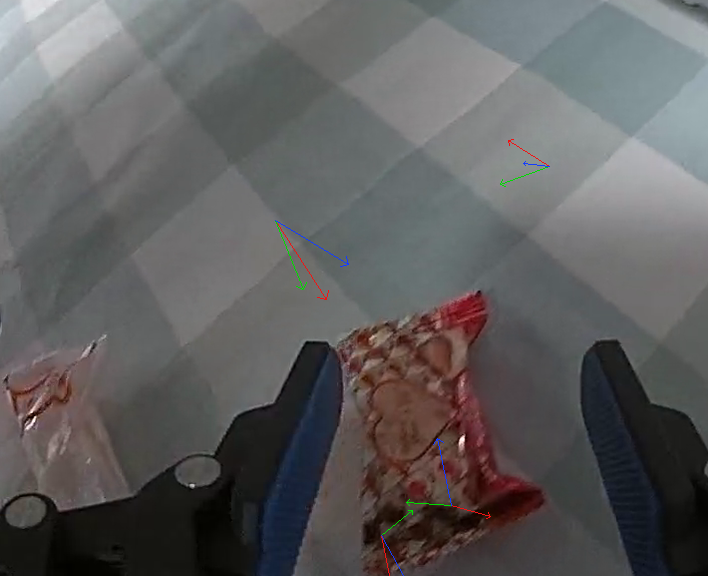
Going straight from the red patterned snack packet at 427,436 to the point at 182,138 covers 17.2 cm.
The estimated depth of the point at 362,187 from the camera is 21.1 cm.
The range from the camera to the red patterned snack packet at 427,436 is 14.9 cm.
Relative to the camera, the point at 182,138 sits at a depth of 25.3 cm.
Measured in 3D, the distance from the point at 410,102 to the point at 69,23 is 26.3 cm.
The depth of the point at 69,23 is 34.4 cm.
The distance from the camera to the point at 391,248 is 19.7 cm.
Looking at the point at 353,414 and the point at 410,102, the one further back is the point at 410,102.
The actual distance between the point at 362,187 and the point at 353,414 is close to 8.0 cm.
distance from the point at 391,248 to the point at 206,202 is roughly 8.0 cm
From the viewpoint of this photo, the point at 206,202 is 23.2 cm away.
